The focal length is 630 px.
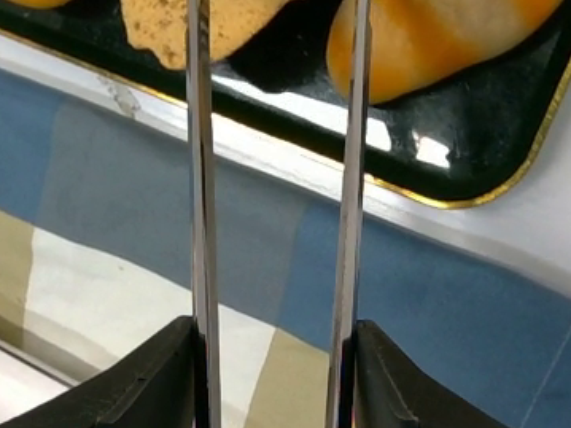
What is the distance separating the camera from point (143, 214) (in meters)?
0.296

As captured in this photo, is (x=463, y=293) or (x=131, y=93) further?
(x=131, y=93)

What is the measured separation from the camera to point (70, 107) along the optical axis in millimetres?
307

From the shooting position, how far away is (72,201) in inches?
12.26

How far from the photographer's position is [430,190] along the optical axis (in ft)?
0.789

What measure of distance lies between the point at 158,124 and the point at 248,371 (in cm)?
12.2

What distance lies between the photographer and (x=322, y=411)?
0.269 m

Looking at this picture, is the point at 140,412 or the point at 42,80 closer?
the point at 140,412

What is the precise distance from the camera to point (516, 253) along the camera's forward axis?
0.240 metres

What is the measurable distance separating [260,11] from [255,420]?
0.177m

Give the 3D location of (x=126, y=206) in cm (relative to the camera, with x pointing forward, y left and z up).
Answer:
(29.9, 7.5, 0.3)

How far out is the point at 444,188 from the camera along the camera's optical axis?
0.241 m

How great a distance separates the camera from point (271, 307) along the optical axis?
27.5cm

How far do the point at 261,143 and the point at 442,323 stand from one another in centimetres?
10.8

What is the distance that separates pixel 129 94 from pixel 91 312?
110 mm

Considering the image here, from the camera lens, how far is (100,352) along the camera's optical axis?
316mm

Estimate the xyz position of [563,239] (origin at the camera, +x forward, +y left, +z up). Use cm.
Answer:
(23.3, -10.5, -1.0)

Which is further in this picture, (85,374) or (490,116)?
(85,374)

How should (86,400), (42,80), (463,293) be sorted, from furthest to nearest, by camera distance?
(42,80)
(463,293)
(86,400)

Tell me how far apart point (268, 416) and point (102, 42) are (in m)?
0.194

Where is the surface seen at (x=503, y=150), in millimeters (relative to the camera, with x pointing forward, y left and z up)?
(236, -83, 24)

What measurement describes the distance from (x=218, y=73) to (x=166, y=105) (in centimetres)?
3.1

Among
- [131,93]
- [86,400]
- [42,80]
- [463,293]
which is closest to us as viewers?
[86,400]
